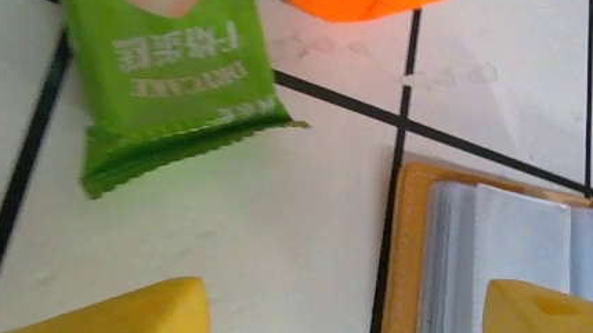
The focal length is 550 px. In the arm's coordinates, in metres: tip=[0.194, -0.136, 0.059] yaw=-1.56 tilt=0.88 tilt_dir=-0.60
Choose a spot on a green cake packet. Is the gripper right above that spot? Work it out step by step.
Green cake packet: pixel (166, 21)
Spot straight below the gripper: (222, 281)
Gap right in the picture: about -0.023 m
Gap up in the picture: about 0.059 m
Picture right, in the arm's axes = (cos(yaw), sin(yaw)) = (cos(-1.56), sin(-1.56)) = (0.011, -1.000)
Picture up, in the arm's axes = (-sin(yaw), cos(yaw)) = (1.000, 0.011)
Move = gap right * picture right + gap up * picture up = -0.023 * (0.011, -1.000) + 0.059 * (1.000, 0.011) = (0.059, 0.024) m
Target = tip + move = (0.194, -0.136) + (0.059, 0.024) = (0.253, -0.112) m
Length of the move = sqrt(0.059^2 + 0.024^2) = 0.064 m
Lined up (within 0.02 m)? 0.064 >= 0.02, so no
